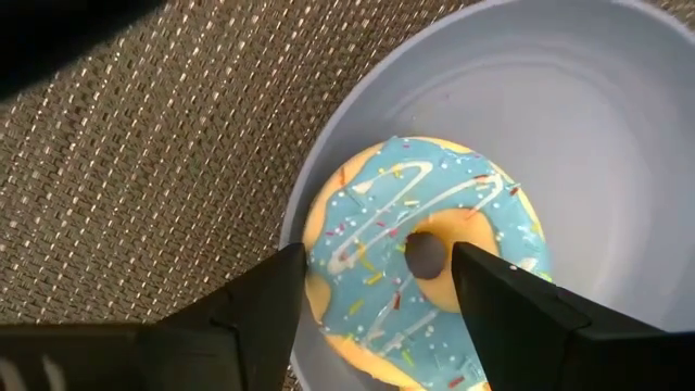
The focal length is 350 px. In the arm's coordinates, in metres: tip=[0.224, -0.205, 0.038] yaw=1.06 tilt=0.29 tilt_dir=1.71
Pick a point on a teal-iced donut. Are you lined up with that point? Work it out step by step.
Teal-iced donut: pixel (422, 255)
Spot straight below the gripper: (382, 260)
Error right in the image ≈ 0.017 m
Error up in the image ≈ -0.002 m
Image right, in the arm's axes = (cos(yaw), sin(yaw)) = (cos(1.06), sin(1.06)) = (0.489, 0.872)
Image up, in the arm's axes = (-sin(yaw), cos(yaw)) = (-0.872, 0.489)
Move = error right · image right + error up · image up = 0.017 · (0.489, 0.872) + (-0.002) · (-0.872, 0.489) = (0.010, 0.014) m
New position = tip + move = (0.224, -0.205) + (0.010, 0.014) = (0.234, -0.191) m
Length of the move = √(0.010² + 0.014²) = 0.017 m
Lined up (within 0.02 m)? 0.017 < 0.02, so yes
